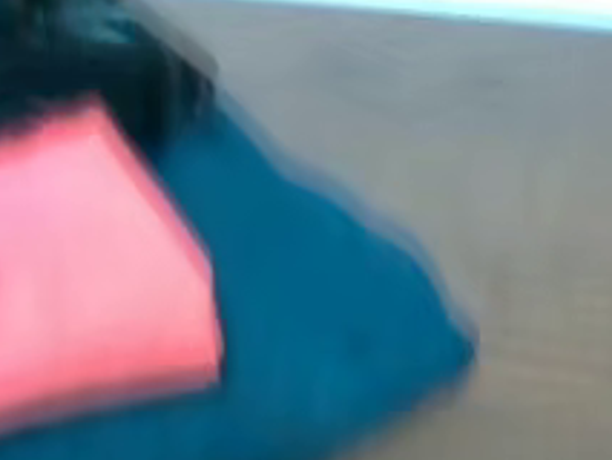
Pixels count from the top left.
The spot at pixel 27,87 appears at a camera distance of 273 millimeters.
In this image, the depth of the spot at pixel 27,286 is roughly 232 millimeters.
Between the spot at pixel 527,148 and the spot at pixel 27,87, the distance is 268 millimeters.
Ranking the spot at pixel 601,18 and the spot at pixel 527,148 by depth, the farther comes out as the spot at pixel 601,18.
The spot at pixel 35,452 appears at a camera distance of 239 millimeters.
